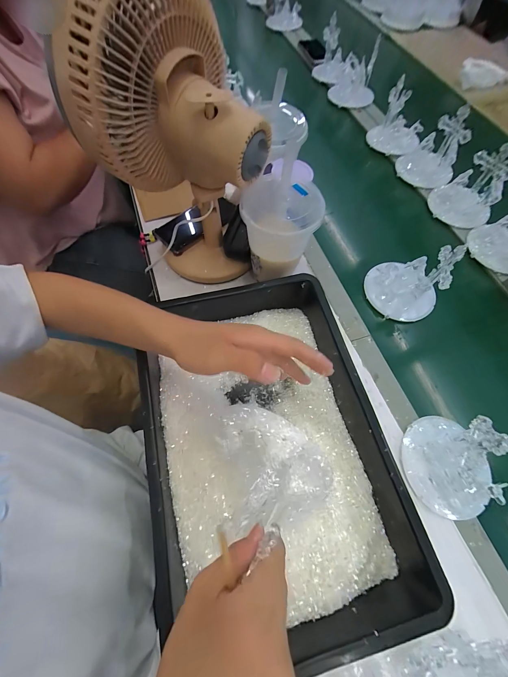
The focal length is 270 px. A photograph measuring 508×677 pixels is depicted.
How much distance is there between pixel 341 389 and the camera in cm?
40.1

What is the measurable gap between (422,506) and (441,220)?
56.8cm

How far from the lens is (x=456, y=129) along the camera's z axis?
582 millimetres

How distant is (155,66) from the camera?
0.282m

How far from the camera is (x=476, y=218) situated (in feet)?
1.881

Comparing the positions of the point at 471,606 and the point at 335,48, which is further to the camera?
the point at 335,48

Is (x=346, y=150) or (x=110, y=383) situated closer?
(x=110, y=383)

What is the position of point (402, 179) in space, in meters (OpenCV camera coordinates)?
(0.361, -0.386, 0.652)

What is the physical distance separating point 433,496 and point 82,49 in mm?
631

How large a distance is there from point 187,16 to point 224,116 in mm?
95

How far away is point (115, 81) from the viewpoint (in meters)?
0.266

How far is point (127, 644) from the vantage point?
258 millimetres

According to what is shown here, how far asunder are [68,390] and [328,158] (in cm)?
99.8

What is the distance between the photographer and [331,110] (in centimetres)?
81.4

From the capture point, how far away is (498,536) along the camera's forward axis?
650 millimetres

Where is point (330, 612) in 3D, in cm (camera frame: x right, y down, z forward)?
(8.1, 29.0, 28.5)

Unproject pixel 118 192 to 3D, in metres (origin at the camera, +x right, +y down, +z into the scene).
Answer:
(-0.347, -0.375, 0.690)

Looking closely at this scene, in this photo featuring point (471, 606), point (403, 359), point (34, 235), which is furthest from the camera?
point (403, 359)

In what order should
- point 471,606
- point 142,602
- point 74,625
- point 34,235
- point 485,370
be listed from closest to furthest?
1. point 74,625
2. point 142,602
3. point 471,606
4. point 34,235
5. point 485,370

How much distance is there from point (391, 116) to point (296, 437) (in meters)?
0.801

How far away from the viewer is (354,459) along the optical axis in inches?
14.16

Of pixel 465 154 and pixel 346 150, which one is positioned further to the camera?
pixel 346 150

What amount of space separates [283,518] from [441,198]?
71.0cm
